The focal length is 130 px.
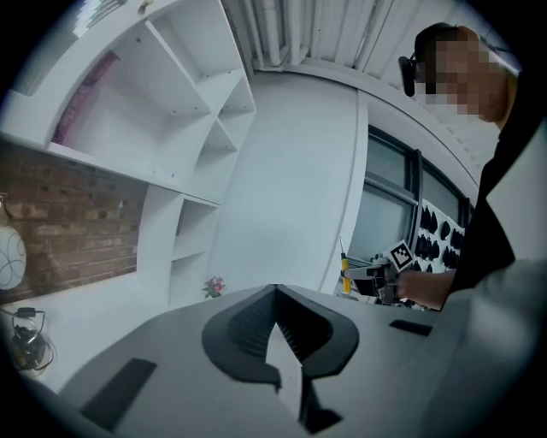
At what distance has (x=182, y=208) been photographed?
2.284 ft

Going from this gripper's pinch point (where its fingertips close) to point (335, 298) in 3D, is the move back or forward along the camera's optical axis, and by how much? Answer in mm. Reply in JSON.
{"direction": "back", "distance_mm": 32}

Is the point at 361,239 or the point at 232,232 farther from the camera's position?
the point at 361,239

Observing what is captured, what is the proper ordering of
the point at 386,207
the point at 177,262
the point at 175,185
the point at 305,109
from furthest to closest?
the point at 386,207 > the point at 305,109 > the point at 177,262 > the point at 175,185

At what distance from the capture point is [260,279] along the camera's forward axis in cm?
83.6

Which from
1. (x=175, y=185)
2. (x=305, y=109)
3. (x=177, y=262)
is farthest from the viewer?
(x=305, y=109)

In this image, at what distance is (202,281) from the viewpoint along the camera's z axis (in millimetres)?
674

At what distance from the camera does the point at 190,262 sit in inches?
26.70

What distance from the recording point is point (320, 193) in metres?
0.843

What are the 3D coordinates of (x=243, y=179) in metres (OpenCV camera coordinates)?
(-0.221, -0.285, 0.877)

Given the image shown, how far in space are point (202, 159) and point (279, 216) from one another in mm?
612

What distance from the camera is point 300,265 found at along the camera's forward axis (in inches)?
32.60

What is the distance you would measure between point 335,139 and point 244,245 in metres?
1.052

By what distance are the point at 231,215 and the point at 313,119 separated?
3.291 feet

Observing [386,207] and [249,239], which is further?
[386,207]

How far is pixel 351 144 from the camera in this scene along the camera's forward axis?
0.846m

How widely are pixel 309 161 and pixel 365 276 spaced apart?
81.0cm

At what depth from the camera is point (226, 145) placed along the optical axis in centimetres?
64.6

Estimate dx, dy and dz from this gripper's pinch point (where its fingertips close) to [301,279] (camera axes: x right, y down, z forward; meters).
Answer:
(0.177, 0.359, 0.713)

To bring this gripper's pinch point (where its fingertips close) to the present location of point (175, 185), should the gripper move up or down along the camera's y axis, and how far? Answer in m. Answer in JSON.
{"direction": "up", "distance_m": 0.174}

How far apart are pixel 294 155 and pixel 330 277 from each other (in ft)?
2.960

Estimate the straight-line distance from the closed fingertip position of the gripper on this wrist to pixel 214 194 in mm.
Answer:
699

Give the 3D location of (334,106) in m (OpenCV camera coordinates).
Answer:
(0.541, -1.012, 0.869)

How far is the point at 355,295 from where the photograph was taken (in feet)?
4.185

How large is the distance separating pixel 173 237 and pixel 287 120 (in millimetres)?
1103

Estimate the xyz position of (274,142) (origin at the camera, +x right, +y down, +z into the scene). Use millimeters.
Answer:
(4, -576, 879)

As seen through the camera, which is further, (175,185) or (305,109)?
(305,109)
